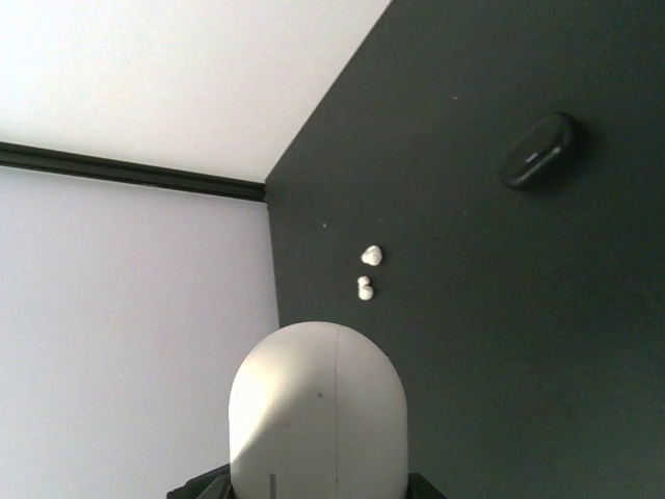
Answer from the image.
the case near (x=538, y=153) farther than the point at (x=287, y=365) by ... 0.24 m
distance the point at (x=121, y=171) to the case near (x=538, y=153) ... 0.69 m
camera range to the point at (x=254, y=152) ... 0.81 m
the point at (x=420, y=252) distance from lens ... 0.46 m
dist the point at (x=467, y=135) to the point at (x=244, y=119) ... 0.42 m
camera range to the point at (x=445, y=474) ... 0.41 m
